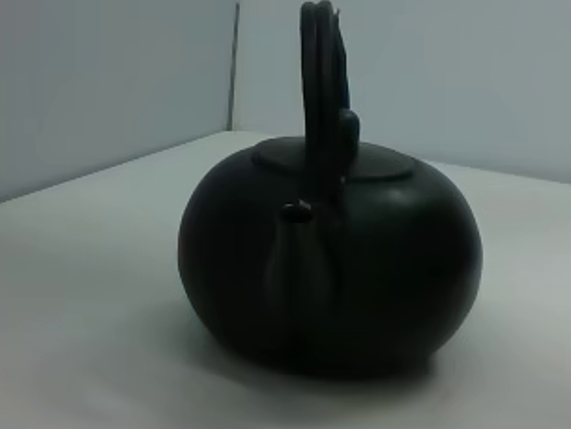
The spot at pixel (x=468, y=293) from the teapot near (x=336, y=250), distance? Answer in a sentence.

The 3D distance between the spot at pixel (x=468, y=293) and the teapot near (x=336, y=250) comes to 7.4 centimeters.

